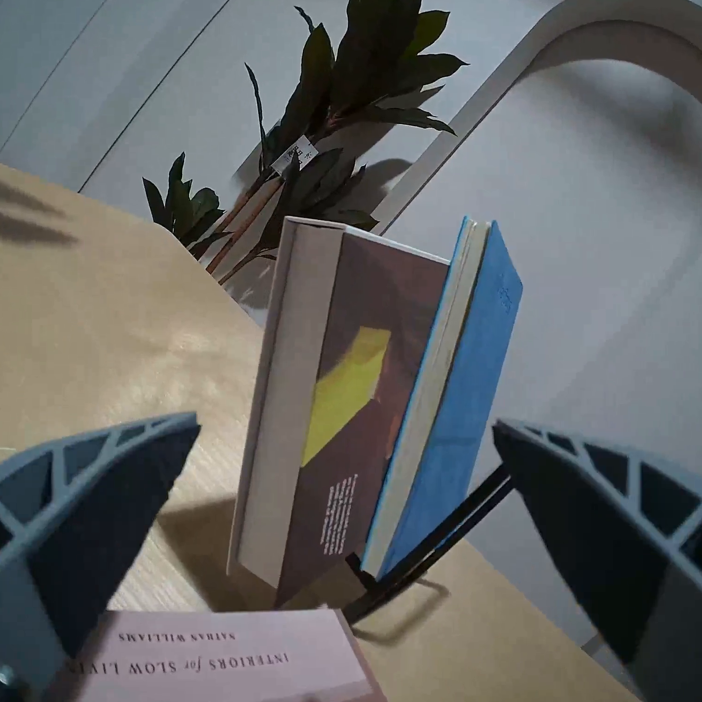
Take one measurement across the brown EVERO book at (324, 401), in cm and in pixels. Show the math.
True size ≈ 15.0 cm
Opposite edges: (275, 586), (369, 234)
Size in the image = √((369 − 275)² + (586 − 234)²) = 364 px
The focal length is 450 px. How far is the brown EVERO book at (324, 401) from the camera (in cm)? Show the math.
Distance = focal length × true size ÷ size in the image = 450 × 15.0 ÷ 364 = 18.5 cm
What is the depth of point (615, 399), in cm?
114.5
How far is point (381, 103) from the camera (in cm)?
140.1
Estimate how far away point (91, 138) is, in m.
1.913
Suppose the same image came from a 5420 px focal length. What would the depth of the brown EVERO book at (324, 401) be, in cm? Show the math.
Distance = focal length × true size ÷ size in the image = 5420 × 15.0 ÷ 364 = 223.4 cm
